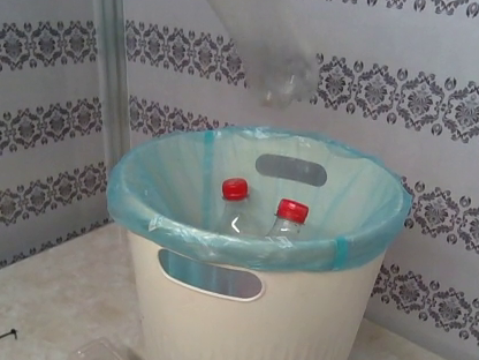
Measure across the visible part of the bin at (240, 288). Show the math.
Actual span ≈ 22.6 cm
Edges: (128, 243), (355, 334)
Span in pixels = √((355 − 128)² + (334 − 243)²) = 245 px
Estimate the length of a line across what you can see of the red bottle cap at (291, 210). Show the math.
Actual span ≈ 2.8 cm
Edges: (279, 206), (306, 215)
Span in pixels = √((306 − 279)² + (215 − 206)²) = 28 px
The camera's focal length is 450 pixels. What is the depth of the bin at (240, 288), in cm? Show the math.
Distance from the camera = focal length × actual span ÷ span in pixels = 450 × 22.6 ÷ 245 = 41.5 cm
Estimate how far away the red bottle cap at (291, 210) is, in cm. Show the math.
Distance from the camera = focal length × actual span ÷ span in pixels = 450 × 2.8 ÷ 28 = 45.0 cm
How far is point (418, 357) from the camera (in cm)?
65.7
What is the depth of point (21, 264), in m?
0.784
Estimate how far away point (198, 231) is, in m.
0.330
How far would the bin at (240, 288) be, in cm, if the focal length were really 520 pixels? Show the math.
Distance from the camera = focal length × actual span ÷ span in pixels = 520 × 22.6 ÷ 245 = 48.0 cm
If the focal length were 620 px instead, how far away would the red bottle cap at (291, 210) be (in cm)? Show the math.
Distance from the camera = focal length × actual span ÷ span in pixels = 620 × 2.8 ÷ 28 = 62.0 cm
